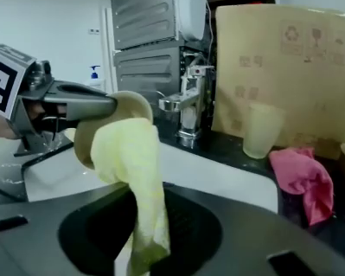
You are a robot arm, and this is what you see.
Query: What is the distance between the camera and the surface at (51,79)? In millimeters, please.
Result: It's roughly 128 millimeters from the lens.
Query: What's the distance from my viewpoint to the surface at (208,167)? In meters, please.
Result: 0.265 meters.
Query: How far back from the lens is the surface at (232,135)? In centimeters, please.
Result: Depth: 35.1 centimeters.
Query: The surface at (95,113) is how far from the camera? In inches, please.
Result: Somewhere near 6.1 inches.
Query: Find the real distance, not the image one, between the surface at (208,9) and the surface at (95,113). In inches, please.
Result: Roughly 38.4 inches.
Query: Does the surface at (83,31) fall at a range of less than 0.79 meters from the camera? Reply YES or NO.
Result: NO.
